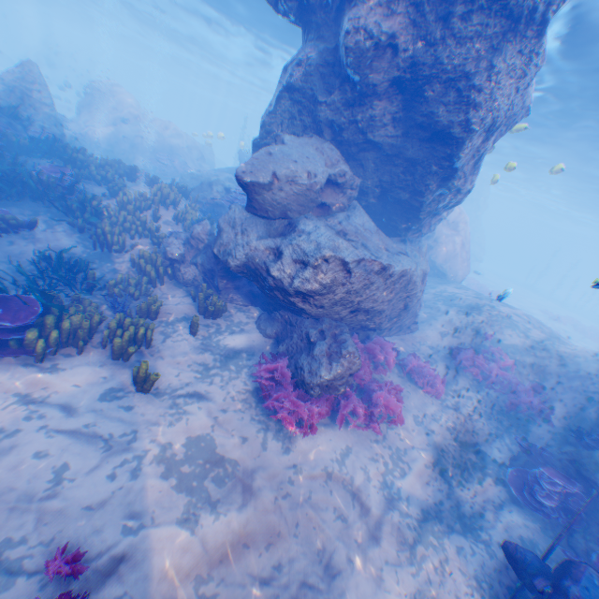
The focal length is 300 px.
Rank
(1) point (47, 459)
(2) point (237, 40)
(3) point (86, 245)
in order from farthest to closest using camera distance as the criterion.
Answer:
1. (2) point (237, 40)
2. (3) point (86, 245)
3. (1) point (47, 459)

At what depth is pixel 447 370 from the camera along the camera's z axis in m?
11.0

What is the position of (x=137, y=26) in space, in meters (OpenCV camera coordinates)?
(-19.25, -32.34, 35.50)

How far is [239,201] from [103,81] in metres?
21.6

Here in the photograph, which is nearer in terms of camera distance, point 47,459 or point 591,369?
point 47,459

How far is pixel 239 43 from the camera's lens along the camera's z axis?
2767cm

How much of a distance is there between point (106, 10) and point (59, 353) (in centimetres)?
4700

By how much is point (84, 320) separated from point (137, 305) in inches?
59.7

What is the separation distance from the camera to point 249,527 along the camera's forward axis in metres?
4.48

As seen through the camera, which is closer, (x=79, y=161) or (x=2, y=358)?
(x=2, y=358)

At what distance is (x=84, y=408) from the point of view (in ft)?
16.4

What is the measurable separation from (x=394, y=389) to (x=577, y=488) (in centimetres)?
439

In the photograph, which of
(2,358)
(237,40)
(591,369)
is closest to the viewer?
(2,358)

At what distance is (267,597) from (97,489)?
2675 mm

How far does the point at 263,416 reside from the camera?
6289 mm

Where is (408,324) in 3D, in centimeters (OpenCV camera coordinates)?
(450, 102, 1237)

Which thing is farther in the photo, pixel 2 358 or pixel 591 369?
pixel 591 369

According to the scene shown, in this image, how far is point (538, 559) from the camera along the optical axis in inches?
202

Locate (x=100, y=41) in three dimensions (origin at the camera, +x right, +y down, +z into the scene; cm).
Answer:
(-3717, -4819, 5597)

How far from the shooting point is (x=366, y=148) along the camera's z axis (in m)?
9.14

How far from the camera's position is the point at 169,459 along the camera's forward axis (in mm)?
4738

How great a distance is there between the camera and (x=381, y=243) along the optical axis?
915cm

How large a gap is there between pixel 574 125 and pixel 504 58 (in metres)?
18.3
